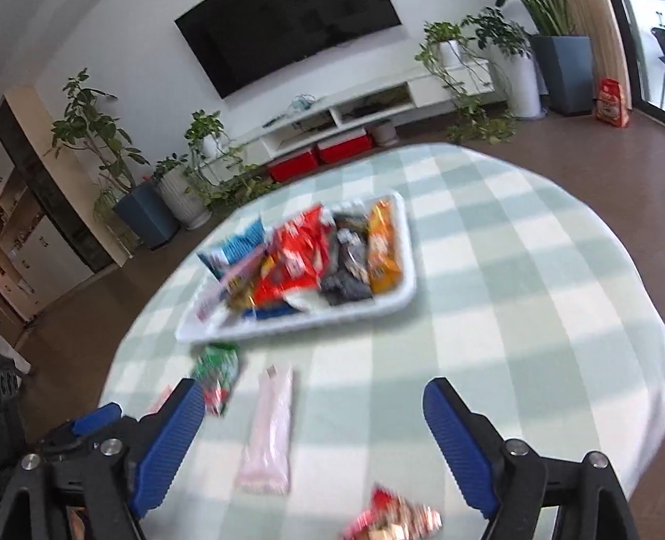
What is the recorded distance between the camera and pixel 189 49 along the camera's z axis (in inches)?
70.66

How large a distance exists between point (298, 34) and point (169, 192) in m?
1.524

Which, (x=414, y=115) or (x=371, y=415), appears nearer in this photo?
(x=371, y=415)

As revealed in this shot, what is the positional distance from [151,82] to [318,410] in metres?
2.728

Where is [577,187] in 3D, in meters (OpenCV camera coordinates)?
(1.048, -0.375, 1.044)

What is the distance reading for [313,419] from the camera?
9.14 inches

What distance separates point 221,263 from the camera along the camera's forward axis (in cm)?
38.1

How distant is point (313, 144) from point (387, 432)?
86.10 inches

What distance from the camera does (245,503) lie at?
0.618ft

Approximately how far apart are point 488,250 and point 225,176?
2169 millimetres

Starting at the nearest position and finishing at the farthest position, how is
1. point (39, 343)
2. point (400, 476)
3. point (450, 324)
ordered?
point (400, 476) → point (450, 324) → point (39, 343)

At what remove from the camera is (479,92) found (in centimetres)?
157.5

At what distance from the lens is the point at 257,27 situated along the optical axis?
1715mm

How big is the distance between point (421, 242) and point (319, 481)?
0.263m

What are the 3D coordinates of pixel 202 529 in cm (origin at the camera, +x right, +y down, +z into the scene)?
(-10.1, 20.5, 17.6)

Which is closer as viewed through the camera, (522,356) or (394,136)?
(522,356)

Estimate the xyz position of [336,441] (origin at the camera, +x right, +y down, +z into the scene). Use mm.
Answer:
(5, 125, 211)

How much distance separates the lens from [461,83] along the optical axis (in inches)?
61.64

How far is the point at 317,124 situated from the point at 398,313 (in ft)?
7.098

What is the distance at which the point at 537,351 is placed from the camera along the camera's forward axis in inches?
7.79

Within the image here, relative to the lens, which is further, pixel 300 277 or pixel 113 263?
pixel 113 263

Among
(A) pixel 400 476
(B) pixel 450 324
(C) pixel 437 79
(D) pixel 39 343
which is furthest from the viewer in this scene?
(D) pixel 39 343

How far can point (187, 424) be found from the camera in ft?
0.289
